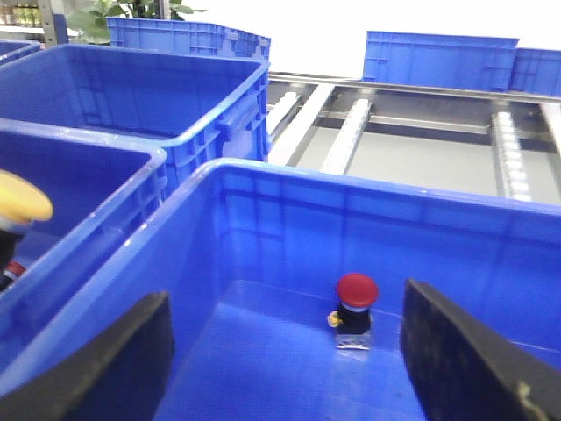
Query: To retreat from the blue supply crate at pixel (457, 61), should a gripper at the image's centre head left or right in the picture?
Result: left
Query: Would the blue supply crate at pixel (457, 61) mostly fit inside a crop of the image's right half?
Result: yes
